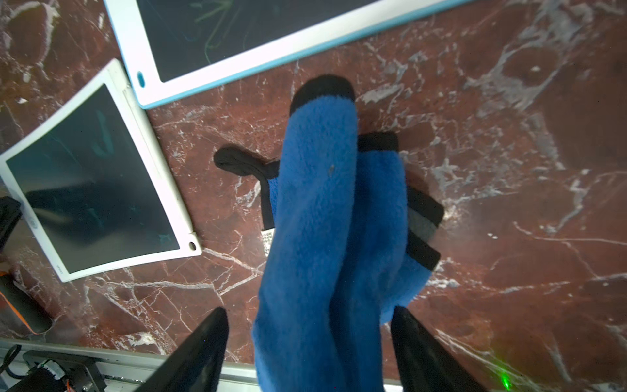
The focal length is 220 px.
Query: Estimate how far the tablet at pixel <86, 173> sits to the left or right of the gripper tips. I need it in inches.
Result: Left 9 in
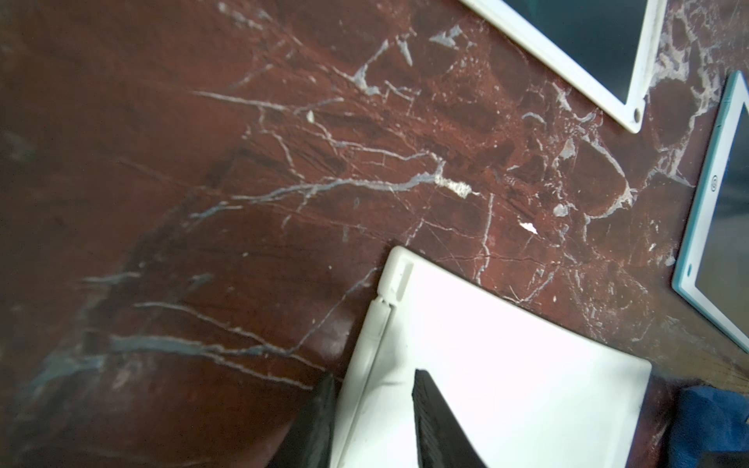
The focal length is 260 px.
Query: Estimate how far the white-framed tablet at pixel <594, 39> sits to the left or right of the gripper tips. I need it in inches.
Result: Right 5 in
